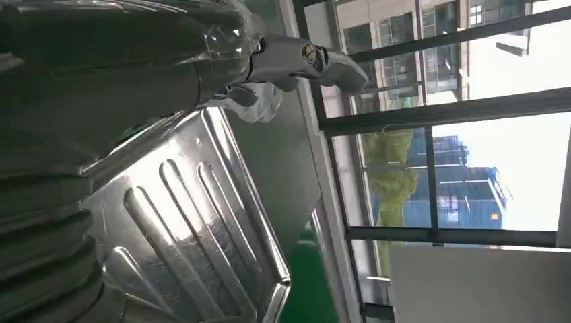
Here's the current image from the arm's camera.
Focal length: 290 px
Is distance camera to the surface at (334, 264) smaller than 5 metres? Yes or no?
Yes.
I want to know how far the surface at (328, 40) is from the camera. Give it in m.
~2.07 metres.
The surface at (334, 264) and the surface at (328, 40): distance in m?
~1.71 metres.
